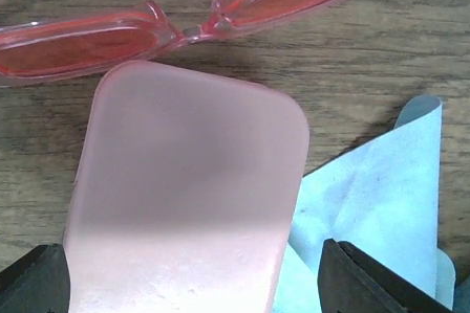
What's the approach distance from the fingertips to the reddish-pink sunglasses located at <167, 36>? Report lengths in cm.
5.4 centimetres.
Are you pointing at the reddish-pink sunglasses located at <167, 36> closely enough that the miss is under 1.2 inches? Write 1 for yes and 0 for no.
0
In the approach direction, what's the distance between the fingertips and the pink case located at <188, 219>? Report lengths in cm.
3.0 centimetres.
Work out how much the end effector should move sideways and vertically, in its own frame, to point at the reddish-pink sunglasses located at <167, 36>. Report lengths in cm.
Left: 0.8 centimetres, up: 4.1 centimetres.
